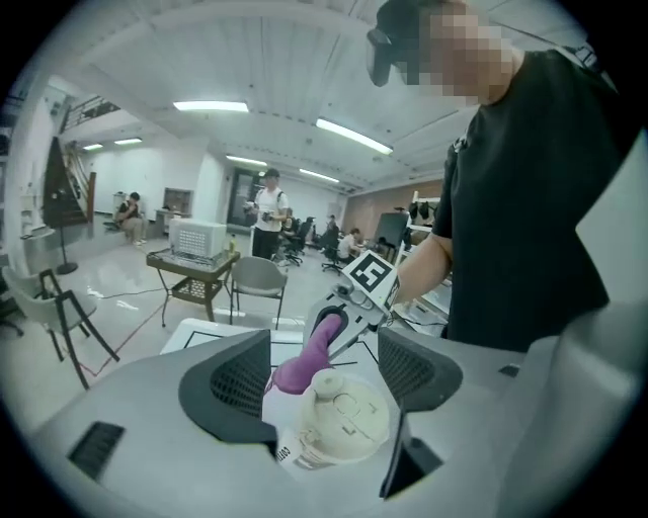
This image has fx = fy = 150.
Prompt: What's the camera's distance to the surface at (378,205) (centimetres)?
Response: 440.1 centimetres

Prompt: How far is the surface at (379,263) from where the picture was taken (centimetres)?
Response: 24.1 centimetres

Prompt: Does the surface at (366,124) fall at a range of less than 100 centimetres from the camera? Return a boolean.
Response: False

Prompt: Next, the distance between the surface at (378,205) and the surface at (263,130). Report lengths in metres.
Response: 3.719 metres

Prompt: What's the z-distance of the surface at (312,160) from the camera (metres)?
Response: 4.339 metres

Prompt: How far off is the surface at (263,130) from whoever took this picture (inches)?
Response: 111.6 inches

